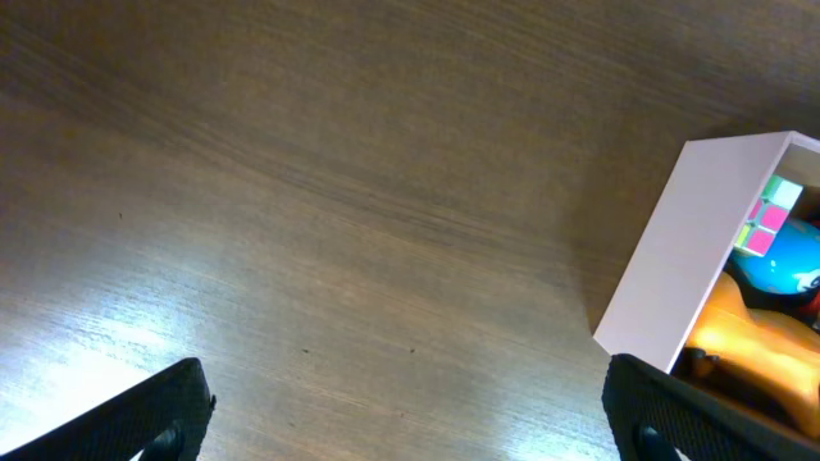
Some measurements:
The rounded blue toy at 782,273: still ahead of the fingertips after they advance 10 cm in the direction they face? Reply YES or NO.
YES
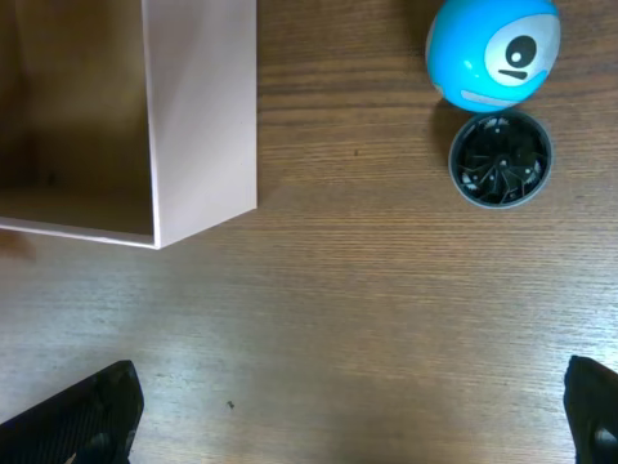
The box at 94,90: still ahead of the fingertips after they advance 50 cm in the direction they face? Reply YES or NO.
NO
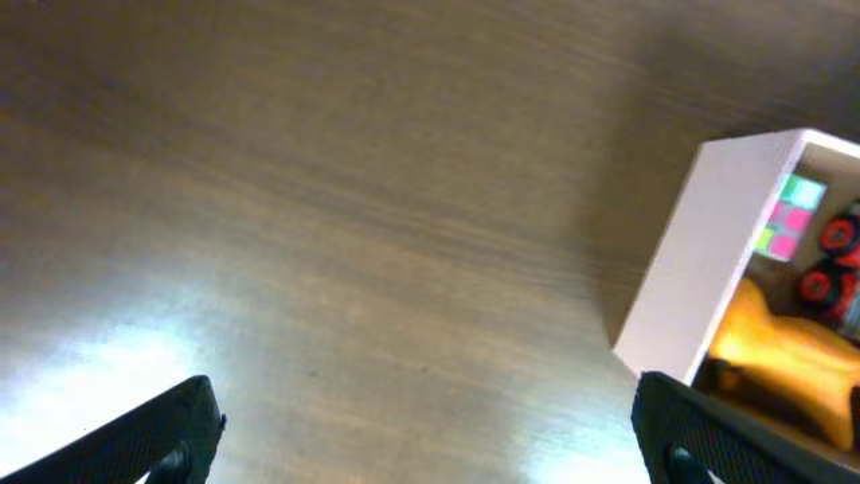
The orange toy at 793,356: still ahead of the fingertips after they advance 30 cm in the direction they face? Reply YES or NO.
NO
